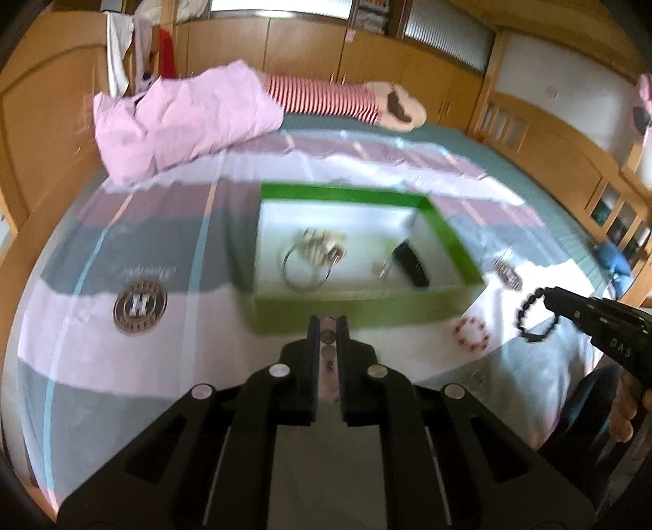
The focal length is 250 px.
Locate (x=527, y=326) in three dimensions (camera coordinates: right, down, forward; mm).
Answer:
(350, 117, 318)

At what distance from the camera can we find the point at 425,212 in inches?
16.15

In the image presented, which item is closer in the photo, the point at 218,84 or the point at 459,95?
the point at 218,84

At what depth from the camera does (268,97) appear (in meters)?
0.642

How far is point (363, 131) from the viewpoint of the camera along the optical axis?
0.864m

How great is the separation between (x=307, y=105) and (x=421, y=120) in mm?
575

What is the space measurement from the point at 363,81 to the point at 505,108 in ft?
3.285

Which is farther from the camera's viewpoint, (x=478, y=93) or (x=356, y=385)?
(x=478, y=93)

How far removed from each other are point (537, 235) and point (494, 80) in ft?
4.682

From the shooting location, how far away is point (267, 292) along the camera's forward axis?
0.983 ft

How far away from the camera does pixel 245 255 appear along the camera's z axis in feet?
1.110

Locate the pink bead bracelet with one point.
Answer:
[327,355]

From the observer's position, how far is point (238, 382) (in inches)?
8.55

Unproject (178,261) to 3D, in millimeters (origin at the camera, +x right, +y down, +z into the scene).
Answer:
(-207, 3, 309)

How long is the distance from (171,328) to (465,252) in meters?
0.390

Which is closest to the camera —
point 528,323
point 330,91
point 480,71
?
point 528,323

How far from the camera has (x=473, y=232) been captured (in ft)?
1.554

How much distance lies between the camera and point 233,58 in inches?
33.27
